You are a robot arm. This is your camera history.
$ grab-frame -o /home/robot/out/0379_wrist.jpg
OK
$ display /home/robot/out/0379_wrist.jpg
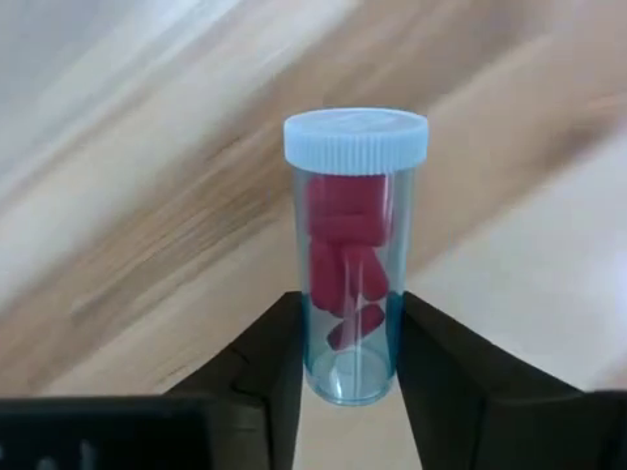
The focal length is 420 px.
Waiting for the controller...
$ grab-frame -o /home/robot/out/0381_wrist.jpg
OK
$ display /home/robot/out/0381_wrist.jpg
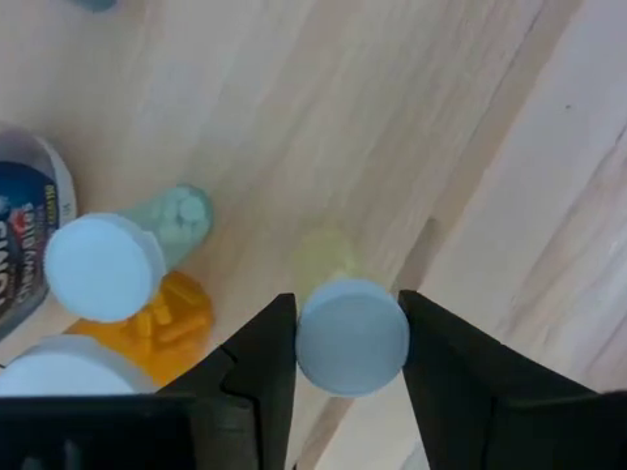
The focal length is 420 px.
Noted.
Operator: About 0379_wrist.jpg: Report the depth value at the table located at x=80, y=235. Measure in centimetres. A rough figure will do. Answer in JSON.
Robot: {"answer_cm": 12}
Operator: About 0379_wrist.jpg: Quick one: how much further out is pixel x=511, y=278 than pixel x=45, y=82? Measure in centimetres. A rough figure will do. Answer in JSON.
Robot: {"answer_cm": 4}
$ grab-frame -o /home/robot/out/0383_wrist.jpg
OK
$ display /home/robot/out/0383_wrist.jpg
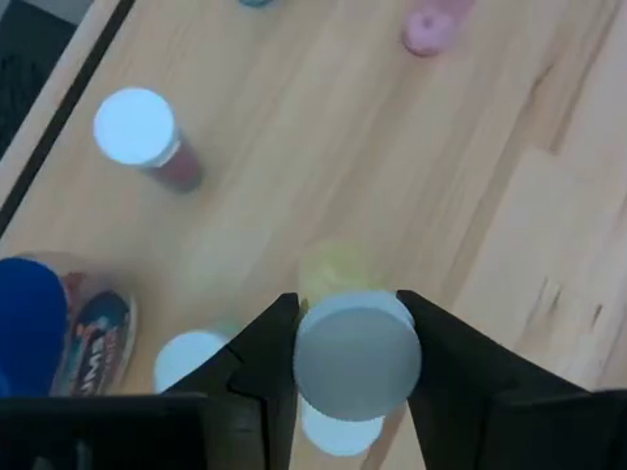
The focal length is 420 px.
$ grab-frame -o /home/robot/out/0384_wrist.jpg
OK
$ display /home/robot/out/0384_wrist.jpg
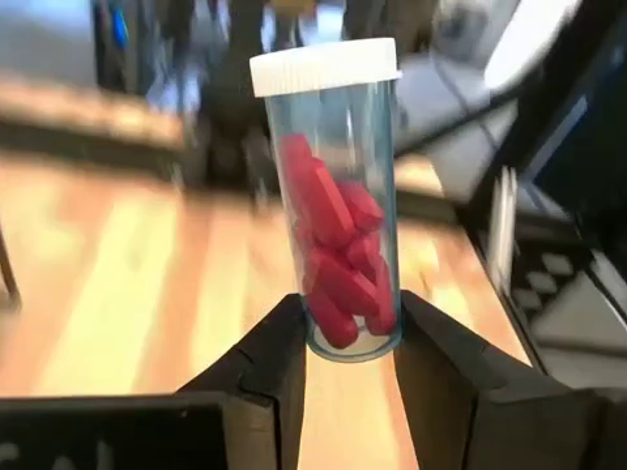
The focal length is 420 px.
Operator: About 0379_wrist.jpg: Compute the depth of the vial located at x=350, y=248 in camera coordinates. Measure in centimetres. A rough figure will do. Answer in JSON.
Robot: {"answer_cm": 8}
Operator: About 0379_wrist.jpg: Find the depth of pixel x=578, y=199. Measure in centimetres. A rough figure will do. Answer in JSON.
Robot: {"answer_cm": 14}
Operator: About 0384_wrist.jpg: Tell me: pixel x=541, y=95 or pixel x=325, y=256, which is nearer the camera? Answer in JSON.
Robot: {"answer": "pixel x=325, y=256"}
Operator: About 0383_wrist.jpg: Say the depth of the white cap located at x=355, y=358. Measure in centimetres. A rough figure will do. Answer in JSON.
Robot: {"answer_cm": 8}
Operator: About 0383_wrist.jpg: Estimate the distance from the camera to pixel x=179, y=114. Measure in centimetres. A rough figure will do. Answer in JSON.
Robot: {"answer_cm": 20}
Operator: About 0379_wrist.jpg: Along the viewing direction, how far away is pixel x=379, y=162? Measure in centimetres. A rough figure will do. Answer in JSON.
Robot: {"answer_cm": 7}
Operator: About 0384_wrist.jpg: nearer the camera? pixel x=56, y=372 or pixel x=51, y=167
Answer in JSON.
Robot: {"answer": "pixel x=56, y=372"}
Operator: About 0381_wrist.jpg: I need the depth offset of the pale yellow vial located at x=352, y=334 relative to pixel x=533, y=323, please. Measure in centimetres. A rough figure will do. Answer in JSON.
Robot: {"answer_cm": -12}
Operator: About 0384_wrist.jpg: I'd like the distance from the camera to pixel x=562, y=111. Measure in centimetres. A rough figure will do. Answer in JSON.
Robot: {"answer_cm": 50}
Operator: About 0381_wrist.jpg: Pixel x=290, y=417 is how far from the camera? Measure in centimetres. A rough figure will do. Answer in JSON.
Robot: {"answer_cm": 9}
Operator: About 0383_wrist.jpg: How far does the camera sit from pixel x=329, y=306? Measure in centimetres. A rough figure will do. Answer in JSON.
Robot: {"answer_cm": 8}
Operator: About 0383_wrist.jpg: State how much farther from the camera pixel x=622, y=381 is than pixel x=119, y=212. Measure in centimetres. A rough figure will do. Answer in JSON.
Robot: {"answer_cm": 6}
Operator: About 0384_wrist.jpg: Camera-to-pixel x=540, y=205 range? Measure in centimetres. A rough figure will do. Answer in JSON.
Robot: {"answer_cm": 71}
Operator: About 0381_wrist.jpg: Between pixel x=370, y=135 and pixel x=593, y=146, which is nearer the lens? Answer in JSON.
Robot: {"answer": "pixel x=370, y=135"}
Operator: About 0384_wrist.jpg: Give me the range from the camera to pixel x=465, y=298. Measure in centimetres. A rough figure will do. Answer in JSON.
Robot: {"answer_cm": 52}
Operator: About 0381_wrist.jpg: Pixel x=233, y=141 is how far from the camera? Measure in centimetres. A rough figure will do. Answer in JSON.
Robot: {"answer_cm": 15}
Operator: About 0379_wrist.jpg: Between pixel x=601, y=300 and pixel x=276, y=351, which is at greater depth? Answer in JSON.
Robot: {"answer": "pixel x=601, y=300"}
